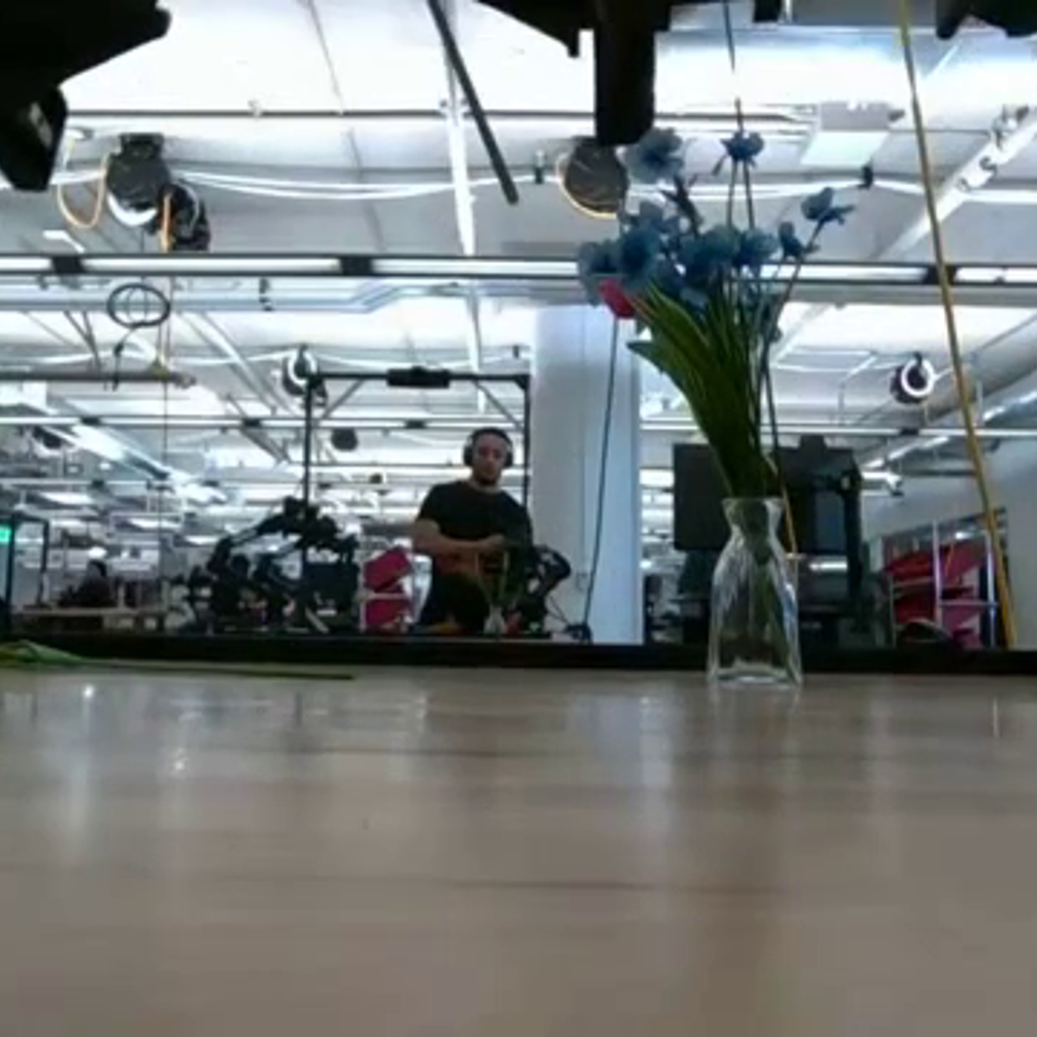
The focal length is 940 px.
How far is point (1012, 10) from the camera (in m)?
0.362
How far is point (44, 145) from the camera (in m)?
0.456
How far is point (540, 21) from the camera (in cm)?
37.0
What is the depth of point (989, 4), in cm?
36.4
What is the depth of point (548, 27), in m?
0.371
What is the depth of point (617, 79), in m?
0.425
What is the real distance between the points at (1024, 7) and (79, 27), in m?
0.372
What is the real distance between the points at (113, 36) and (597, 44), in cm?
21.6
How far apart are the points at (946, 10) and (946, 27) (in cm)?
0.7
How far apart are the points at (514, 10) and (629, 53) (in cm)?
6.6
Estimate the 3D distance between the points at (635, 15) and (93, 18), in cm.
22.2
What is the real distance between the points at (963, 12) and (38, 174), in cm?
39.3
